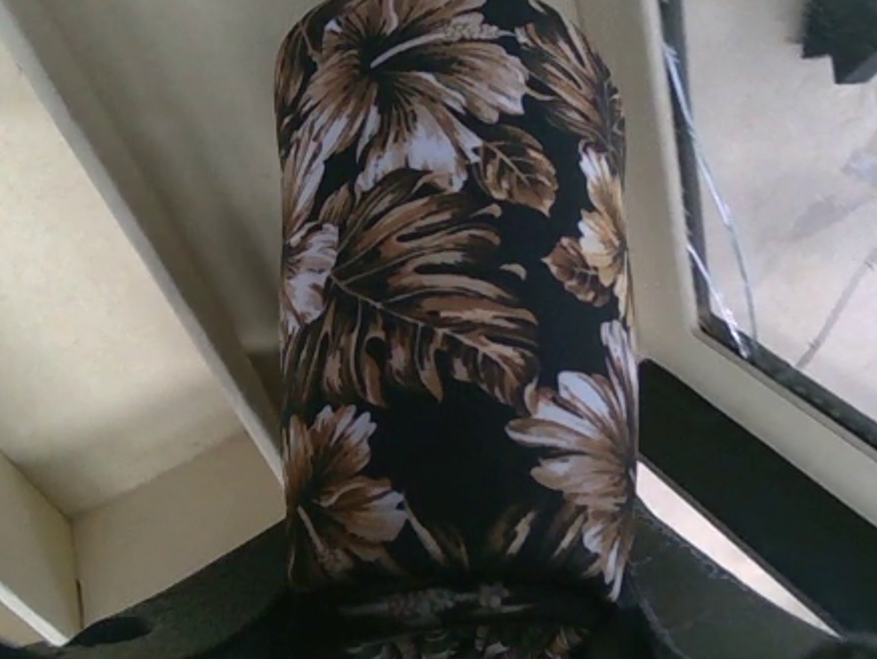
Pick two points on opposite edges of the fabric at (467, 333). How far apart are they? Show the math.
True size ≈ 3.8 cm
Opposite edges: (284, 339), (628, 329)
Size in the image = sqrt((628 - 284)^2 + (339 - 329)^2) = 344 px
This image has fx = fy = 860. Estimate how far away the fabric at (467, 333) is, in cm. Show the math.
Distance from the camera = focal length * true size / size in the image = 860 * 3.8 / 344 = 9.5 cm
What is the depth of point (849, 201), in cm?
30.1
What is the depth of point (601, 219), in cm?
9.7
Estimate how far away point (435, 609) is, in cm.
8.5
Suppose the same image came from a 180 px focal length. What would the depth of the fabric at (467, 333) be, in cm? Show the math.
Distance from the camera = focal length * true size / size in the image = 180 * 3.8 / 344 = 2.0 cm
